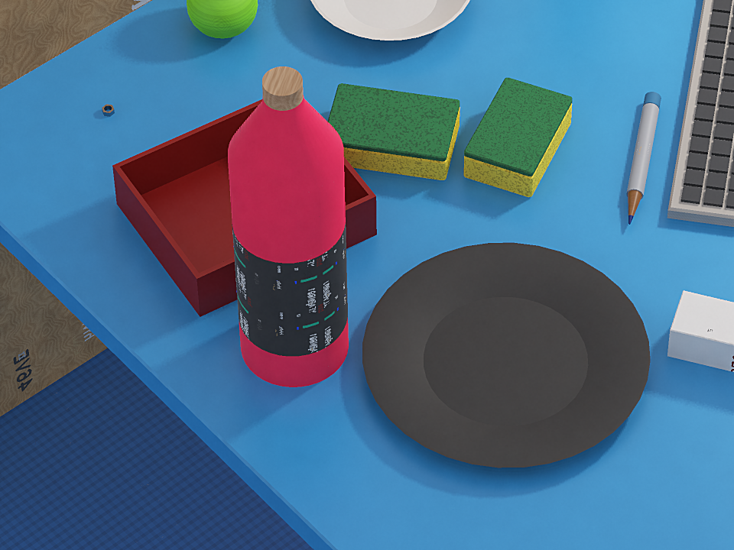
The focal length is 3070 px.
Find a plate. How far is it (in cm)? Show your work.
Location: (506, 354)
Opposite edges: (362, 355), (649, 355)
Apparent size = 649 - 362 = 287 px
Physical size ≈ 23.1 cm
Depth = focal length × physical size / apparent size = 3070 × 23.1 / 287 = 247.1 cm
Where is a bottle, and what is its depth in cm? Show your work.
Location: (289, 237)
Opposite edges: (232, 228), (345, 225)
Apparent size = √((345 - 232)² + (228 - 225)²) = 113 px
Physical size ≈ 8.6 cm
Depth = focal length × physical size / apparent size = 3070 × 8.6 / 113 = 233.6 cm
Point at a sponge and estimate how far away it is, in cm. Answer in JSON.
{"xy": [396, 130], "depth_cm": 260.7}
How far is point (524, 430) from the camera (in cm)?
243.1
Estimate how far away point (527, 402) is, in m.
2.45
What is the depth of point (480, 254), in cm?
253.9
